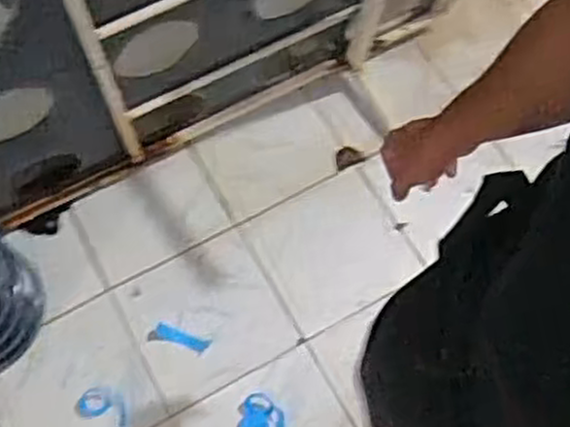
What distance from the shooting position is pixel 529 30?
23.72 inches

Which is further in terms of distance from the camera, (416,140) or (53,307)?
(53,307)

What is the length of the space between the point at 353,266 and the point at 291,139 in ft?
1.066

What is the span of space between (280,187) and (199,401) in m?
0.484

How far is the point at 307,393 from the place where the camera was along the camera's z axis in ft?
4.821

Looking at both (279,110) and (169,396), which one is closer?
(169,396)

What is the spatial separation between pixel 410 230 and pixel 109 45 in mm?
754

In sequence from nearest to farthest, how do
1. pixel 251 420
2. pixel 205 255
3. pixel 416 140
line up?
pixel 416 140, pixel 251 420, pixel 205 255

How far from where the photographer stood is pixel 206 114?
5.433ft

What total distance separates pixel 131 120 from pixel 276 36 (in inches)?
12.75

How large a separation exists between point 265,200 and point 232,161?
115 millimetres

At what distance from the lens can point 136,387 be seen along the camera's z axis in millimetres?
1483

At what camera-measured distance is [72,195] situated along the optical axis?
1630 millimetres

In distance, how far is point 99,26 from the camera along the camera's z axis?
1154 mm

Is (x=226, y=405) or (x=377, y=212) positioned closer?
(x=226, y=405)

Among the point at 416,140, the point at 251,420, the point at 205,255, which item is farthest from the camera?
the point at 205,255

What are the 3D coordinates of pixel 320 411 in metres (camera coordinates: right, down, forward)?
(0.068, 0.373, 1.452)

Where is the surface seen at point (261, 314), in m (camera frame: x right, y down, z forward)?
(-0.046, 0.203, 1.549)

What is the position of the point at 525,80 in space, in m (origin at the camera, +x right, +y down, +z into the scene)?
(0.193, -0.107, 0.617)

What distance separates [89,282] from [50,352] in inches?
6.53

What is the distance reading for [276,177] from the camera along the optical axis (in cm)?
168.7

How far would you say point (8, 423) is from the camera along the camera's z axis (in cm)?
144.6

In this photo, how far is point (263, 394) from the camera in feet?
4.831
